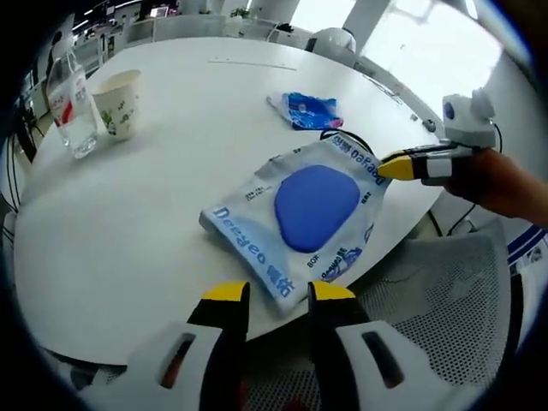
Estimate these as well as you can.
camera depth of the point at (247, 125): 9.4 in
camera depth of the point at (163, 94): 9.1 in
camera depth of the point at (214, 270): 5.3 in
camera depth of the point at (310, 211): 6.7 in
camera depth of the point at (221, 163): 7.5 in
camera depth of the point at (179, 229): 5.5 in
